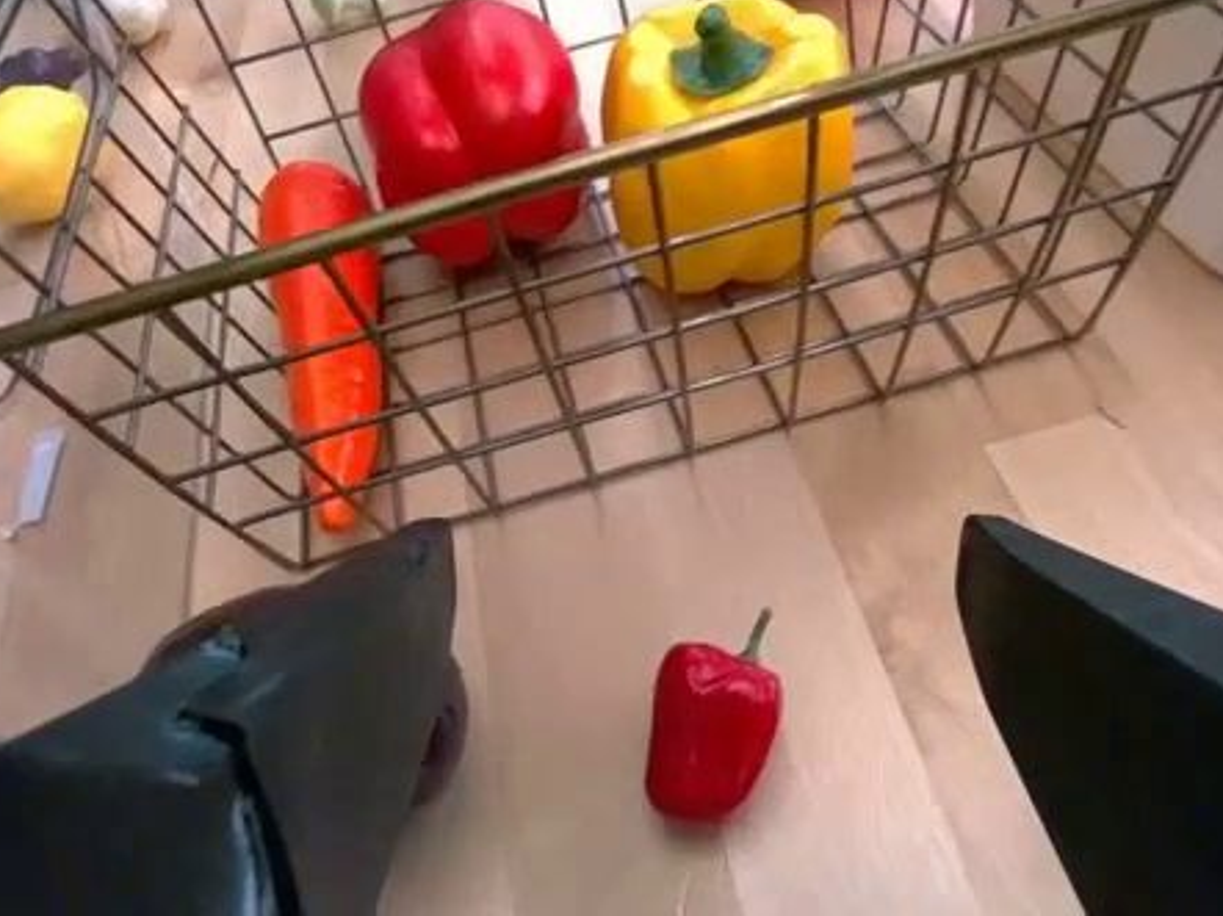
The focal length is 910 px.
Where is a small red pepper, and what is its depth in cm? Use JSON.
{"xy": [709, 723], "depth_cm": 18.3}
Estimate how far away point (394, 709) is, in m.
0.085
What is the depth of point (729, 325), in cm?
28.6
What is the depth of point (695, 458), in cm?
25.6
